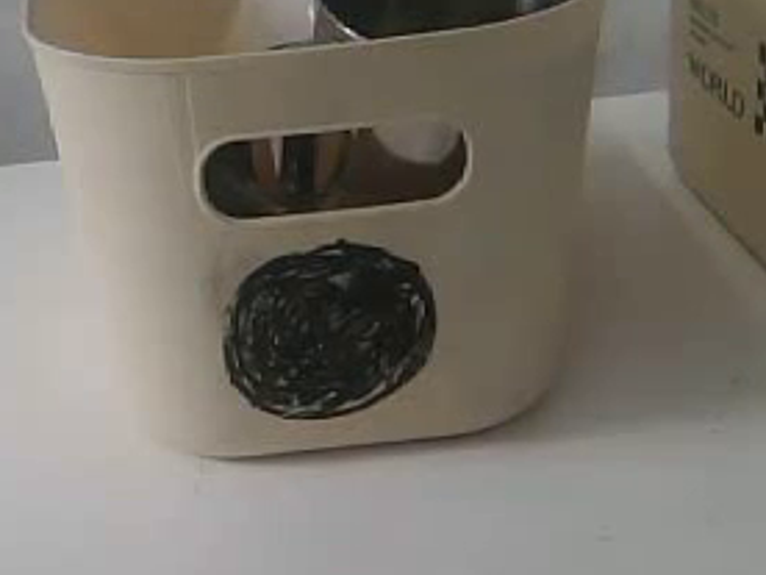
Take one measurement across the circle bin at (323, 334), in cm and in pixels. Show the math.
Actual size ≈ 15.1 cm
Opposite edges: (67, 180), (585, 123)
Size in pixels = sqrt((585 - 67)^2 + (180 - 123)^2) = 521 px
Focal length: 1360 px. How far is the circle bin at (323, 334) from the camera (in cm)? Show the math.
Depth = focal length * actual size / size in pixels = 1360 * 15.1 / 521 = 39.4 cm
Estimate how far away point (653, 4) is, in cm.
72.3
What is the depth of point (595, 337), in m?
0.52
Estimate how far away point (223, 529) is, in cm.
44.6
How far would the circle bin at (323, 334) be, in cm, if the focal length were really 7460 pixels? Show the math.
Depth = focal length * actual size / size in pixels = 7460 * 15.1 / 521 = 216.2 cm
